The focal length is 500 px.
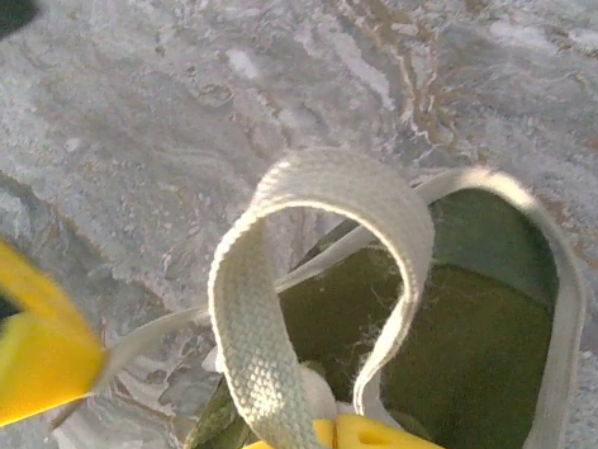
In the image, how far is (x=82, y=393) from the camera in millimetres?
148

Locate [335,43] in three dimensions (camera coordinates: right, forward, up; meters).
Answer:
(0.021, 0.292, 0.104)

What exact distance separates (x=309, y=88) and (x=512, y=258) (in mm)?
161

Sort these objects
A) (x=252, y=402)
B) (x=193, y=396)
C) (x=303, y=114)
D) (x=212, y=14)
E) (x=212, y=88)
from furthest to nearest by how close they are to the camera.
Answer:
(x=212, y=14) > (x=212, y=88) > (x=303, y=114) > (x=193, y=396) > (x=252, y=402)

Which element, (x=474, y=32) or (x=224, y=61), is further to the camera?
(x=224, y=61)

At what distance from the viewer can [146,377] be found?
222 millimetres

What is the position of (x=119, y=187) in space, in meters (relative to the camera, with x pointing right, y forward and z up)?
(-0.100, 0.283, 0.021)

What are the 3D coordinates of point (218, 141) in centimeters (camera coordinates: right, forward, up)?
(-4.4, 27.9, 4.5)

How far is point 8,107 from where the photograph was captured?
34.8cm

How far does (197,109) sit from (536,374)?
0.23 m

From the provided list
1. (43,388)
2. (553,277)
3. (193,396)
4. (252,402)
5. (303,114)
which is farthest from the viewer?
(303,114)

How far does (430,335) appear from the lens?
5.82 inches

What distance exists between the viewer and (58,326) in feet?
0.45

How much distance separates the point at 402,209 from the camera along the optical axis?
0.219 feet

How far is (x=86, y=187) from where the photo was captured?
0.29m

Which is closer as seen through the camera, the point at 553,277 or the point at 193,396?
the point at 553,277

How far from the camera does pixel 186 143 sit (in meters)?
0.28

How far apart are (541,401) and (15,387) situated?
0.488 ft

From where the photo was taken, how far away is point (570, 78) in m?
0.24

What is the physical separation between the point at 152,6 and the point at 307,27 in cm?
12.3

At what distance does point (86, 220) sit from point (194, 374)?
4.57 inches

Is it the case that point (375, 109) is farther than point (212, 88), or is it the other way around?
point (212, 88)

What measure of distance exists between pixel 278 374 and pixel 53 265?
0.784 feet
